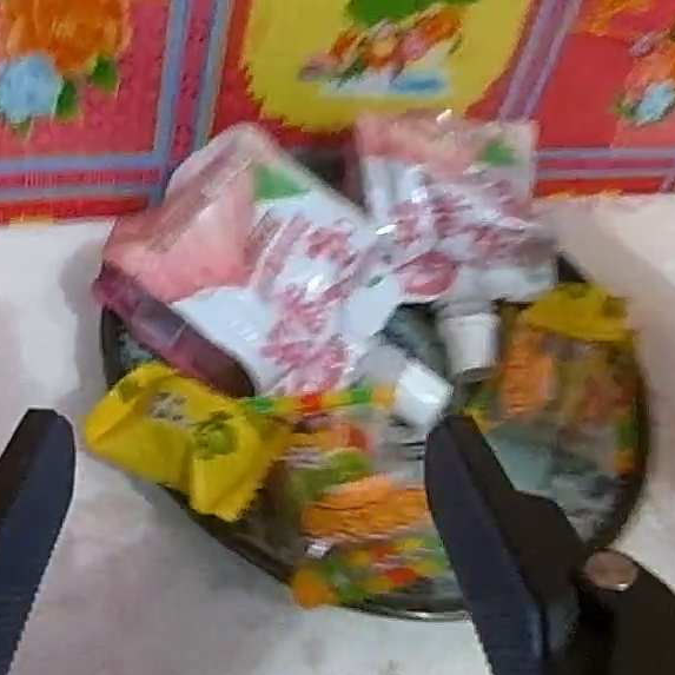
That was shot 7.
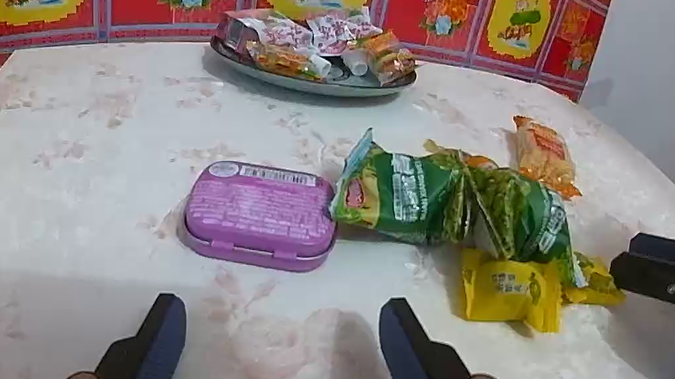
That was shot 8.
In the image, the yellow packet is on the right.
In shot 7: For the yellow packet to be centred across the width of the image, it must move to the right.
